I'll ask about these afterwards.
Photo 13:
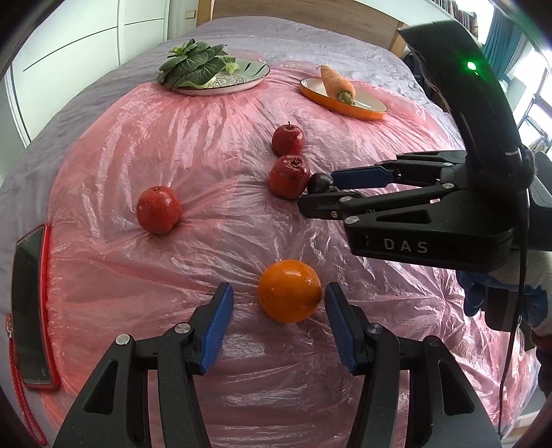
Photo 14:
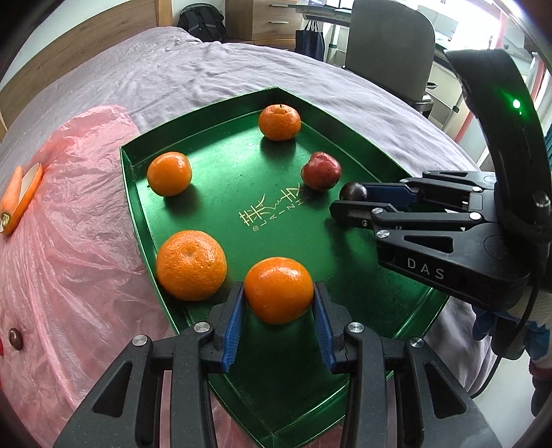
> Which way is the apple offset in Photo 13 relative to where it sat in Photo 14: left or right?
left
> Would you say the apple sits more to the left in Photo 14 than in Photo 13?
no
